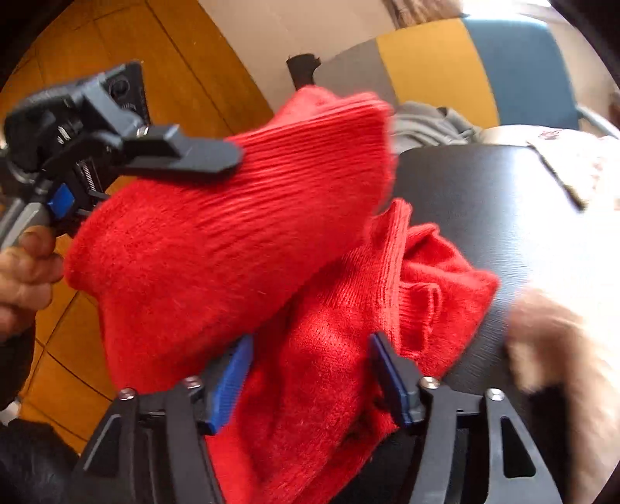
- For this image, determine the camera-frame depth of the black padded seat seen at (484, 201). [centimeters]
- Roughly 20.3 centimeters.
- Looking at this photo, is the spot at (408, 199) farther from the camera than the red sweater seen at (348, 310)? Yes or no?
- yes
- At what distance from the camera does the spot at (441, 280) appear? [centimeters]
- Roughly 12.9 centimeters.
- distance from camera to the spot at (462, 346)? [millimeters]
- Roughly 110 millimeters.
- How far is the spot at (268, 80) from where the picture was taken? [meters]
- Depth: 1.160 meters.
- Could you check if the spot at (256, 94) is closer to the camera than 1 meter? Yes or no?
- no
